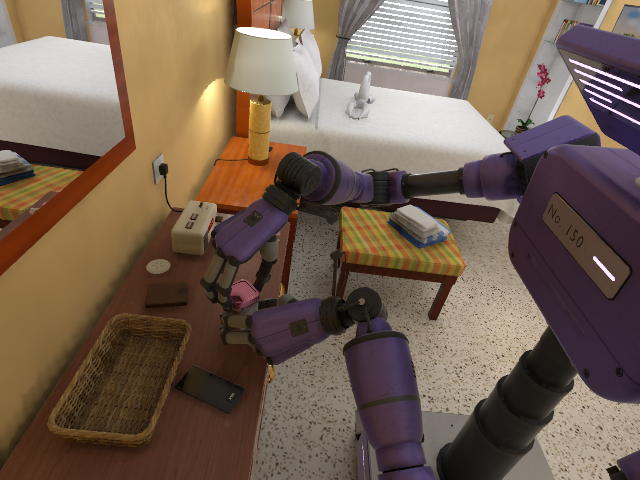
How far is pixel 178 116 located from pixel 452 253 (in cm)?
151.6

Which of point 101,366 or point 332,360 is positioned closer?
point 101,366

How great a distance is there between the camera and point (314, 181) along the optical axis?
36.28 inches

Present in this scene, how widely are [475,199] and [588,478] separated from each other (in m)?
1.666

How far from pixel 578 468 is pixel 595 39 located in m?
1.848

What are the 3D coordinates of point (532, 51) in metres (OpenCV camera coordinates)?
(2.240, -1.987, 4.001)

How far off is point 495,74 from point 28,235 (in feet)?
15.224

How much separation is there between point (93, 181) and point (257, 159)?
1173mm

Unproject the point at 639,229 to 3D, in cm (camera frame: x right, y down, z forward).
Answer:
(50.4, -1.7, 59.9)

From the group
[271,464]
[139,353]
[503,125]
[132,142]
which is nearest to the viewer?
[139,353]

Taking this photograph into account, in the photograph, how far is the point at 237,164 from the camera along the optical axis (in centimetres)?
200.7

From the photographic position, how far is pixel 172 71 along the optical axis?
53.12 inches

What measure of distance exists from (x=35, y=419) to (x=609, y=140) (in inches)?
141.24

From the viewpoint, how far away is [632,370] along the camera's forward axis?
595 millimetres

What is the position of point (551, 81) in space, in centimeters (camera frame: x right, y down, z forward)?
(238.1, -163.0, 390.5)

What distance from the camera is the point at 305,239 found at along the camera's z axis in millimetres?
2759

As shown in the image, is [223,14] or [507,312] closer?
[223,14]

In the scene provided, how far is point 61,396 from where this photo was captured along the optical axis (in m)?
0.749

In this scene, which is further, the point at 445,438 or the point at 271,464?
the point at 271,464

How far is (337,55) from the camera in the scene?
157.83 inches

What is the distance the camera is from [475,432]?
112.4 centimetres

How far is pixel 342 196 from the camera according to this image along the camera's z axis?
3.445 feet

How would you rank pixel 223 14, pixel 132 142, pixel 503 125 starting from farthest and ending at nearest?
1. pixel 503 125
2. pixel 223 14
3. pixel 132 142
